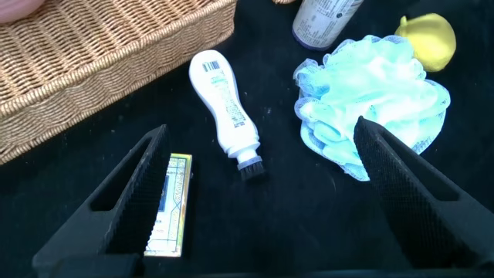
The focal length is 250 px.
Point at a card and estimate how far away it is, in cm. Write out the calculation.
Position in the image: (170, 205)
Opposite edges: (162, 256), (175, 153)
Size in the image = √((175 − 162)² + (256 − 153)²) = 104 px
Actual size ≈ 9.5 cm
Distance from the camera = focal length × actual size ÷ size in the image = 250 × 9.5 ÷ 104 = 22.8 cm
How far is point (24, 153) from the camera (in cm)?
24.8
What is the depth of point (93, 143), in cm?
26.2
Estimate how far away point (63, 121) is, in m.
0.249
